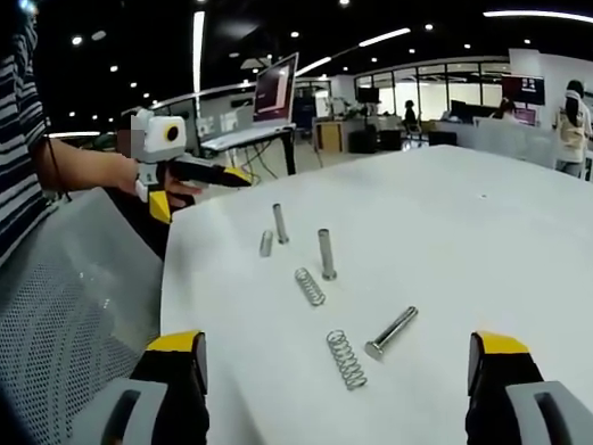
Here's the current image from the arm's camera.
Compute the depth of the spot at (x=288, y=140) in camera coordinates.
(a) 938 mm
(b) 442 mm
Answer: (a)
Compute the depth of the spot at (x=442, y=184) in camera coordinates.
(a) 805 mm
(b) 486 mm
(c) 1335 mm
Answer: (b)
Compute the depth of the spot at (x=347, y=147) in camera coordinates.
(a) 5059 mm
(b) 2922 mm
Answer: (a)
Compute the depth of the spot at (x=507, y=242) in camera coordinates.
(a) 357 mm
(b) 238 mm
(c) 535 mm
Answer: (b)
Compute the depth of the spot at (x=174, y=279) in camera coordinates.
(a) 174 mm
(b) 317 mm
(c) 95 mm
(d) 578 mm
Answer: (b)
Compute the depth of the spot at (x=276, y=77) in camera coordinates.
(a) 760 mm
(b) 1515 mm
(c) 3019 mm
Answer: (a)
